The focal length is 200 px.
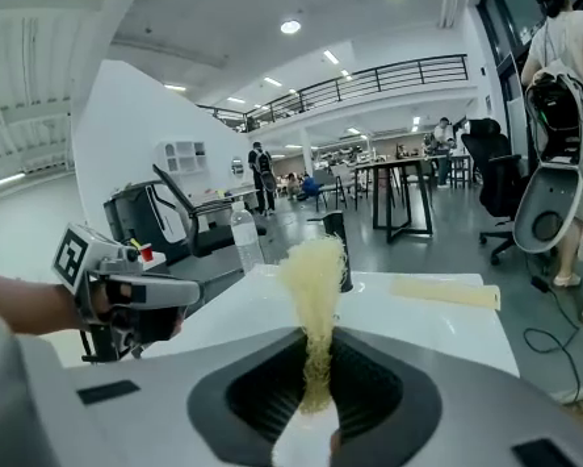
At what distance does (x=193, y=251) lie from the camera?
1174 millimetres

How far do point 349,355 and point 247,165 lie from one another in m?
5.934

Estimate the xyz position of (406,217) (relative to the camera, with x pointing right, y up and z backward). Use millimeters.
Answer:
(1417, 195, -2192)

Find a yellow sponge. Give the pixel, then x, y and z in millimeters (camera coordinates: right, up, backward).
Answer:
(311, 272), at (10, -21, -102)

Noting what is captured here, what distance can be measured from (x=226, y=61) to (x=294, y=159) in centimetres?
376.8

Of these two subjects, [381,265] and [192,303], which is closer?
[192,303]

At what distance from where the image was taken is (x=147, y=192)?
2.193 metres

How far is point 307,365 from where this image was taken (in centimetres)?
9.6

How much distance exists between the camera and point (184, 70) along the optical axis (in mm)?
4381

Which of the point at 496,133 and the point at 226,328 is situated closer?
the point at 226,328

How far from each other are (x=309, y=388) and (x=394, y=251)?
1.735 metres

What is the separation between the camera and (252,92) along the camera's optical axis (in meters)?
5.810

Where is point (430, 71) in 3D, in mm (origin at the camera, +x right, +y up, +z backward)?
(3432, 4241, -3458)

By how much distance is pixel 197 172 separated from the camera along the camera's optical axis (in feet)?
13.131

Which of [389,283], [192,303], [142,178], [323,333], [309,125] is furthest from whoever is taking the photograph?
[309,125]

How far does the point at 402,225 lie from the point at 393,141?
4157mm

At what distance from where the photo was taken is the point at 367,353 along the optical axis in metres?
0.073

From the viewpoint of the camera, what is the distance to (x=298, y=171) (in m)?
6.137
